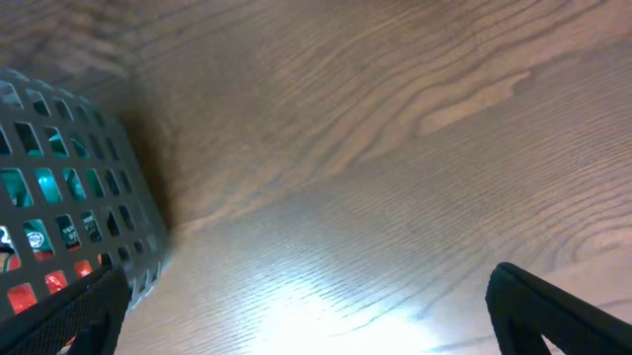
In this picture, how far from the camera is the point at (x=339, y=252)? 34.6 cm.
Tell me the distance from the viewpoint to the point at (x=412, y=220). 33.5 cm.
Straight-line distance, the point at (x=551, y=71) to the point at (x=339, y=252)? 28.0 cm.
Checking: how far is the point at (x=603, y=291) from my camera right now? 31.7 cm.
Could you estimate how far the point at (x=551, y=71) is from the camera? 31.2 cm.
